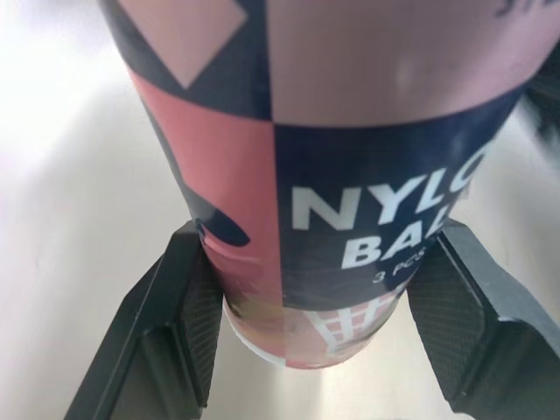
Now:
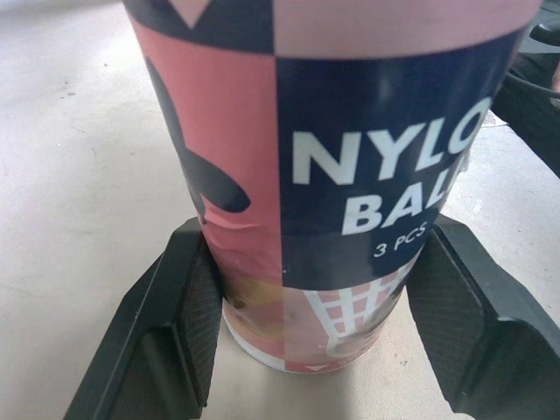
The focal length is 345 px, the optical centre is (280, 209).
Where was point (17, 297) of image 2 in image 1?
[163, 185]
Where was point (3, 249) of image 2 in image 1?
[148, 161]
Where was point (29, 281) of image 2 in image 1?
[167, 177]
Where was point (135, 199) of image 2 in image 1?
hidden
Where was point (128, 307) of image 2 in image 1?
on the gripper
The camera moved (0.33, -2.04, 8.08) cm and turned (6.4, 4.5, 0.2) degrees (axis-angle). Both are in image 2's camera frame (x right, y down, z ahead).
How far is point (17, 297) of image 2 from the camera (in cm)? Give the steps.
In image 1: (163, 185)
Lens distortion: small
Corrected for the turn = (163, 185) rotated by (-6.4, -4.5, -0.2) degrees = (132, 224)
Shift in x = 132 − 17 = 115 px
Pixels from centre = 132 − 280 = -148 px
Depth = (focal length × move right − pixels from centre × move ahead) ÷ shift = (345 × 0.33 − (-148) × 8.08) ÷ 115 = (113.85 − (-1195.84)) ÷ 115 = 1309.69 ÷ 115 = 11.4 cm
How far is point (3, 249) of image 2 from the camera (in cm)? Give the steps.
In image 1: (148, 161)
Lens distortion: small
Corrected for the turn = (148, 161) rotated by (-6.4, -4.5, -0.2) degrees = (117, 199)
Shift in x = 117 − 3 = 114 px
Pixels from centre = 117 − 280 = -163 px
Depth = (focal length × move right − pixels from centre × move ahead) ÷ shift = (345 × 0.33 − (-163) × 8.08) ÷ 114 = (113.85 − (-1317.04)) ÷ 114 = 1430.89 ÷ 114 = 12.6 cm
